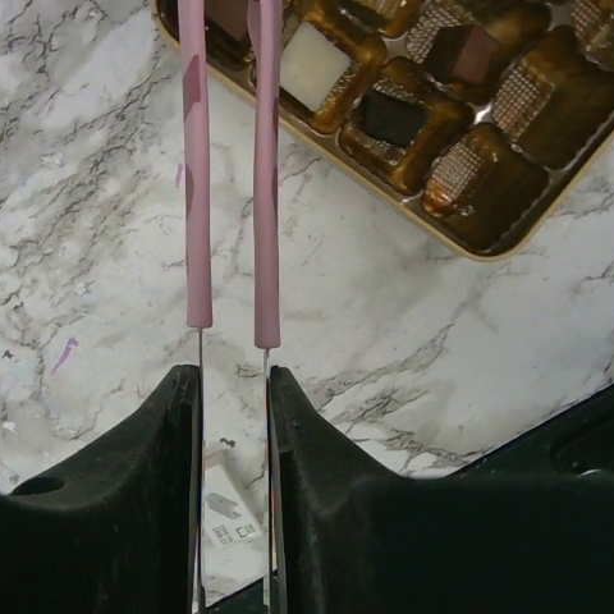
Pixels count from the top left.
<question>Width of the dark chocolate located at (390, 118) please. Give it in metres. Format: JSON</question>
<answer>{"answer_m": 0.018}</answer>
